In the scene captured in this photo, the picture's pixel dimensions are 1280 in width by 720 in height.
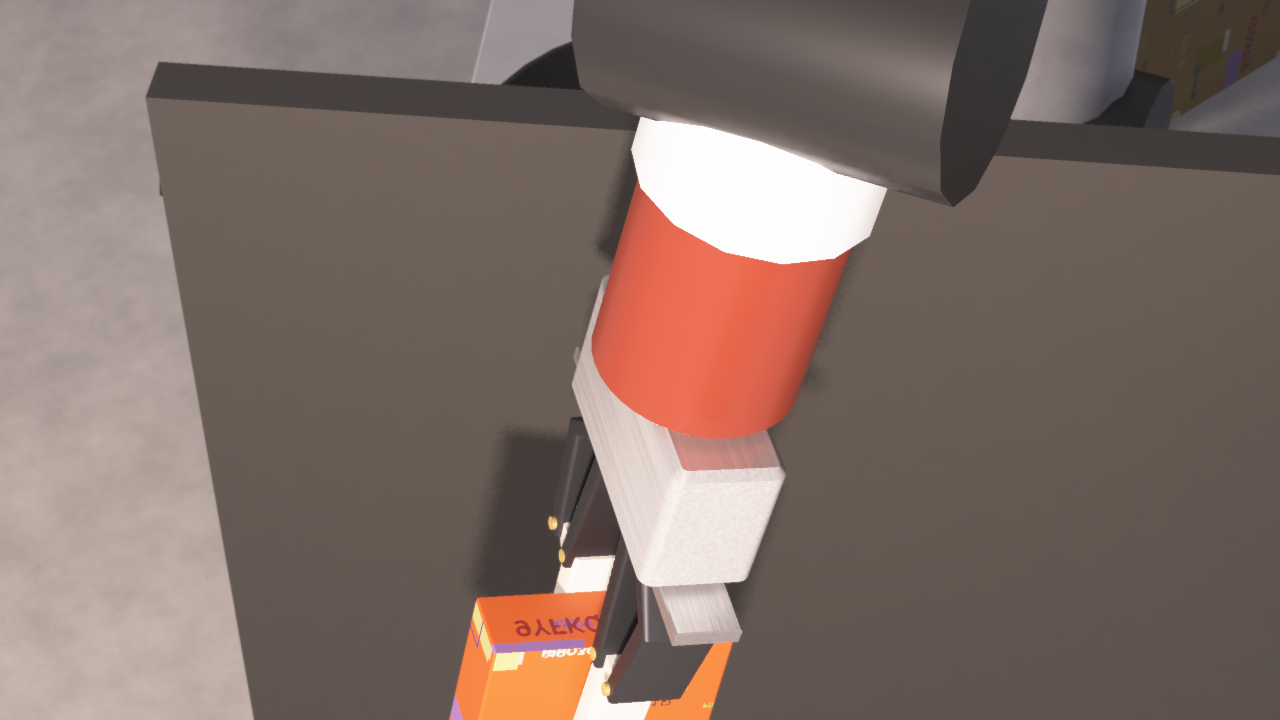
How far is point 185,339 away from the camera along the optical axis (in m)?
2.428

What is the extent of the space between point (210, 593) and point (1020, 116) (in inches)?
40.61

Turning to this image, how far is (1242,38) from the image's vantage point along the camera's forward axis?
5.395 ft

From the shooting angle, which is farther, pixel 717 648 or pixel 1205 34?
pixel 1205 34

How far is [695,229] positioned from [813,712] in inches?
18.16

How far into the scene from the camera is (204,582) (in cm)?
223.5

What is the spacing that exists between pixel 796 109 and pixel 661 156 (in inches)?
2.44

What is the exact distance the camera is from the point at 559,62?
162.7 cm

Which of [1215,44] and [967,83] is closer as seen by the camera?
[967,83]

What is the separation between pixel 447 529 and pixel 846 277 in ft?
0.728

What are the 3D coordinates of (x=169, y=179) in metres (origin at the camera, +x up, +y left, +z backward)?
(0.066, 0.172, -1.018)

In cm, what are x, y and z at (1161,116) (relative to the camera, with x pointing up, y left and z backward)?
(12.5, -26.7, -143.2)

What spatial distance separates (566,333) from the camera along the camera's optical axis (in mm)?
1051

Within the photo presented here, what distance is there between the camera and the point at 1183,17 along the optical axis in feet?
5.201

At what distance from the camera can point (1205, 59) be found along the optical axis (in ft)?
5.346

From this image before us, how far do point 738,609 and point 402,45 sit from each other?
5.346 feet

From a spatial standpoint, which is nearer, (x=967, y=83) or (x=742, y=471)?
(x=967, y=83)

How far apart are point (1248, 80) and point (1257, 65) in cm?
1.2

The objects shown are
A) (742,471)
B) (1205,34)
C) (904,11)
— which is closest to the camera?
(904,11)

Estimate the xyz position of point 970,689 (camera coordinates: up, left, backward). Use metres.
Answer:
(-0.139, -0.139, -1.176)

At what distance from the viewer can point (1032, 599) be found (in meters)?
1.130

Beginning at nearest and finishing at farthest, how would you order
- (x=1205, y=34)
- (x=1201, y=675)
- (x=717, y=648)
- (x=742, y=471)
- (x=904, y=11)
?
(x=904, y=11)
(x=742, y=471)
(x=717, y=648)
(x=1201, y=675)
(x=1205, y=34)

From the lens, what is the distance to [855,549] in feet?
3.676
